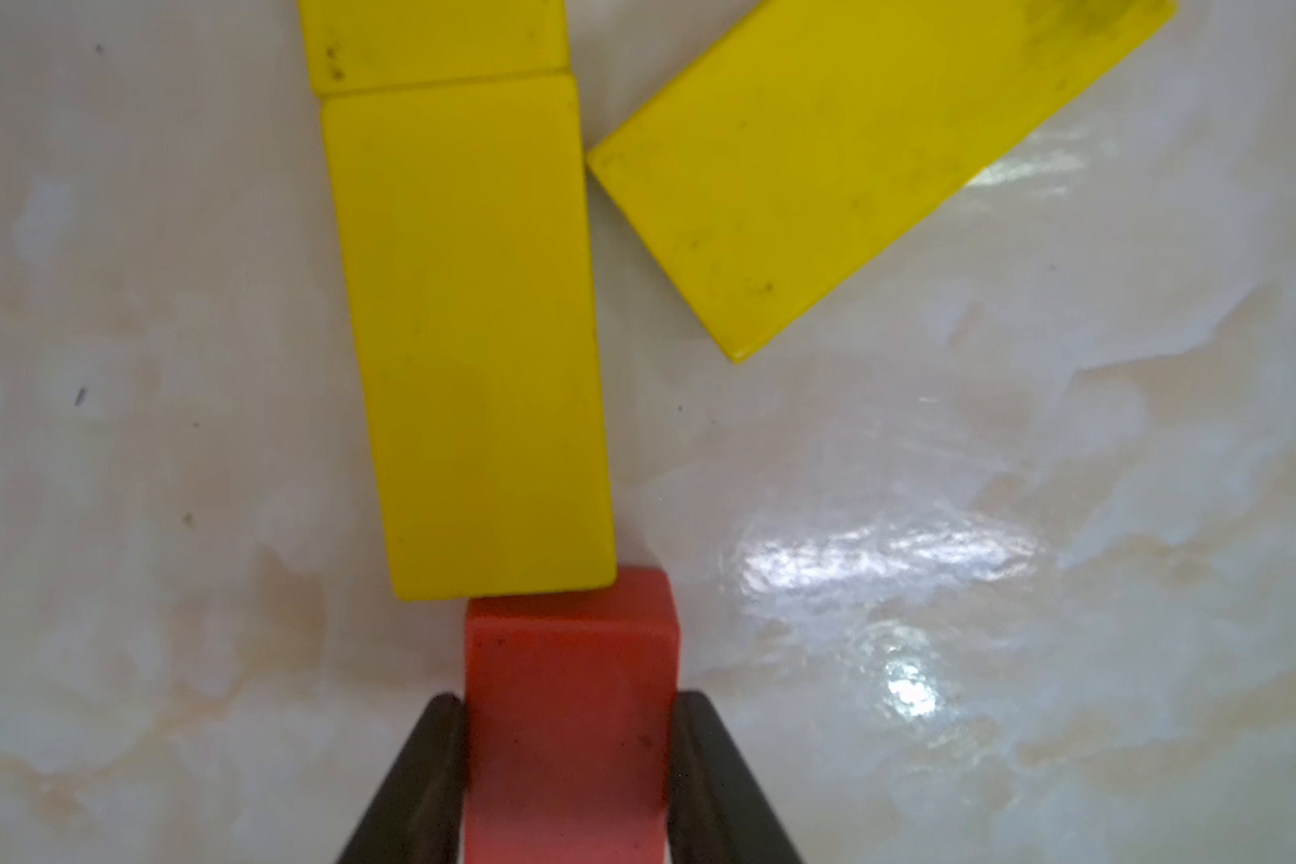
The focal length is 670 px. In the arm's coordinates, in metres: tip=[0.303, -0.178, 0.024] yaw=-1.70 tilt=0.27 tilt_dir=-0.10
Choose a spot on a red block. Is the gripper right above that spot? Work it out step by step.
Red block: pixel (567, 753)
Spot straight below the gripper: (572, 724)
Offset right in the picture ≈ 0.000 m
Offset up in the picture ≈ 0.000 m
Picture right, in the arm's axes = (cos(yaw), sin(yaw)) = (cos(-1.70), sin(-1.70)) = (-0.129, -0.992)
Picture up, in the arm's axes = (-sin(yaw), cos(yaw)) = (0.992, -0.129)
Move = offset right * picture right + offset up * picture up = 0.000 * (-0.129, -0.992) + 0.000 * (0.992, -0.129) = (0.000, 0.000) m
Target = tip + move = (0.303, -0.178) + (0.000, 0.000) = (0.303, -0.178) m
Distance to move = sqrt(0.000^2 + 0.000^2) = 0.000 m
Lined up (within 0.02 m)? 0.000 < 0.02, so yes
